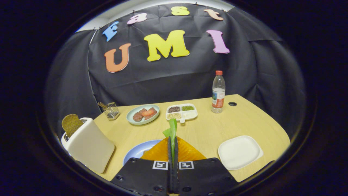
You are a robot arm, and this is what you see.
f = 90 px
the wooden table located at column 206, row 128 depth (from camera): 0.32 m
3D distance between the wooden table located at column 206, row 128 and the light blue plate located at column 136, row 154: 0.29 m
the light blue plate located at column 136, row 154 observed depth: 0.21 m
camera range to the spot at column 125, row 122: 0.43 m
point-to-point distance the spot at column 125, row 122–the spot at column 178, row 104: 0.36 m
